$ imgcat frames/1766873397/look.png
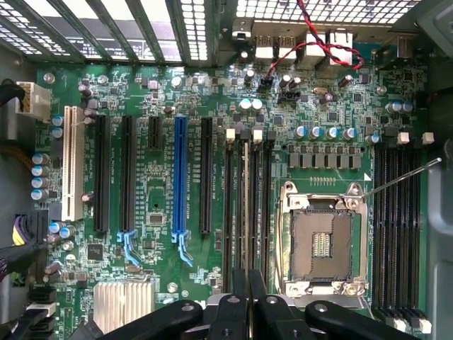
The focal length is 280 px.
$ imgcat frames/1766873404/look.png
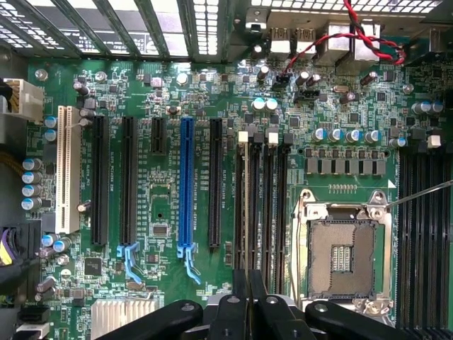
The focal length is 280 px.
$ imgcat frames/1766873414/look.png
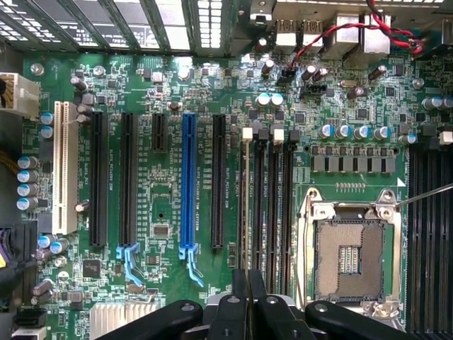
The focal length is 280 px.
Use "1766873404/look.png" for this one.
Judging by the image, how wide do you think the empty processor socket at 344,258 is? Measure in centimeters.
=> 5.0
